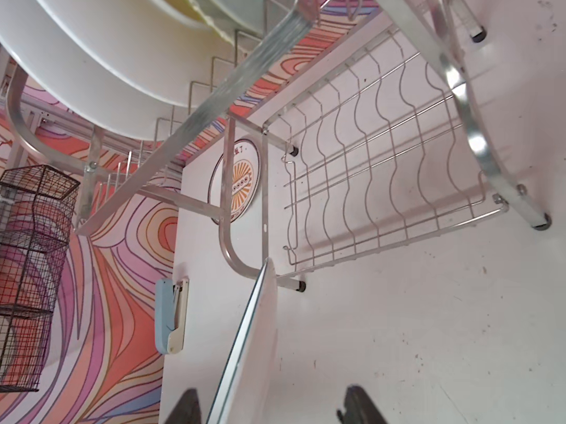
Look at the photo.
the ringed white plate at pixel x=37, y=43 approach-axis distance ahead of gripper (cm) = 16
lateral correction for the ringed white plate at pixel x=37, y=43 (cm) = left: 13
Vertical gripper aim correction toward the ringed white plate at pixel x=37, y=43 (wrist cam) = up
